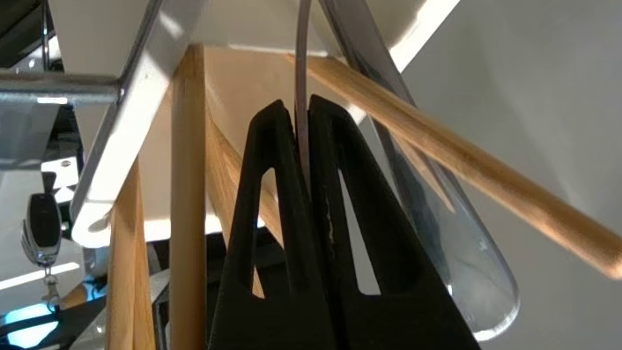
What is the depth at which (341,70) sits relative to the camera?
0.496 feet

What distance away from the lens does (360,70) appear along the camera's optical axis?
0.155 meters

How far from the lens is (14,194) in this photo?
647mm

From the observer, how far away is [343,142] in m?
0.112

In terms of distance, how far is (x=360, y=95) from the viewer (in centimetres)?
14.7

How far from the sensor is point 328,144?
0.360ft

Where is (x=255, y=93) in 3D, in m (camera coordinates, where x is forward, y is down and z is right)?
(0.201, -0.029, -0.020)

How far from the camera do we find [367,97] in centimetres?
14.6

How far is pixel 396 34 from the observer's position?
0.148 meters

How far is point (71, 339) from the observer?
1.377 ft

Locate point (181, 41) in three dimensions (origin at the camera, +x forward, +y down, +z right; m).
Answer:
(0.116, -0.028, -0.027)
